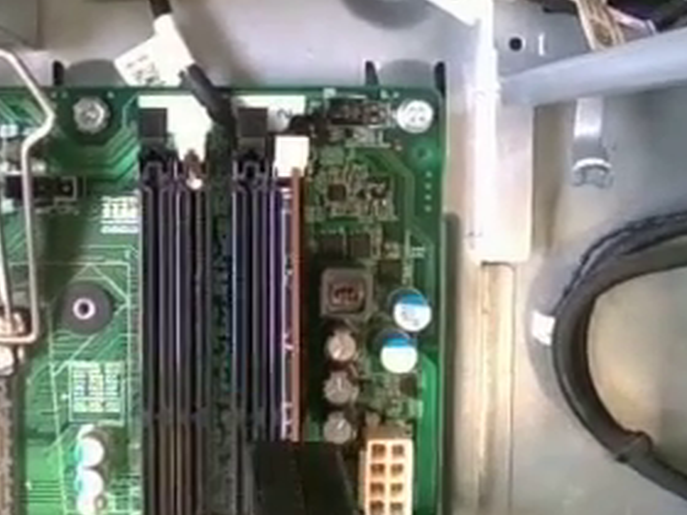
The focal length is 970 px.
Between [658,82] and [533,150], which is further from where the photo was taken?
[533,150]

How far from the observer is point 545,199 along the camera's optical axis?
0.239 m

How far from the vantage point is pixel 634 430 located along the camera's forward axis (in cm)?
24.0

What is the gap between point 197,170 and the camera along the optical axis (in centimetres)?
20.2

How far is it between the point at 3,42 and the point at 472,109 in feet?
0.349

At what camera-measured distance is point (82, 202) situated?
212 millimetres

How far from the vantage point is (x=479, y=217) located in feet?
0.757

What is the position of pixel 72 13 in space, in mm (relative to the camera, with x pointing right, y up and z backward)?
(-63, 56, -216)

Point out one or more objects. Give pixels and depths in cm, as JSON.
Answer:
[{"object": "motherboard", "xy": [82, 305], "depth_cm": 21.4}, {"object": "ram", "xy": [293, 322], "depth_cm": 20.5}]

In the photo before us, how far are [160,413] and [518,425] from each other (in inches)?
3.49

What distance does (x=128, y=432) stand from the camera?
0.220 m

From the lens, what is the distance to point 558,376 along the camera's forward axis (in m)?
0.239

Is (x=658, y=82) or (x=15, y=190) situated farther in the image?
(x=15, y=190)

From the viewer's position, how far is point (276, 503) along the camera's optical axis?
13.8 cm

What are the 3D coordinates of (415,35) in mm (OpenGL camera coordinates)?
(16, 52, -227)

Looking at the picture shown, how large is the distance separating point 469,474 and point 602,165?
0.086 m

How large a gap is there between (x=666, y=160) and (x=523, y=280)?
0.044 meters

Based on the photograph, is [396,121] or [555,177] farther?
[555,177]
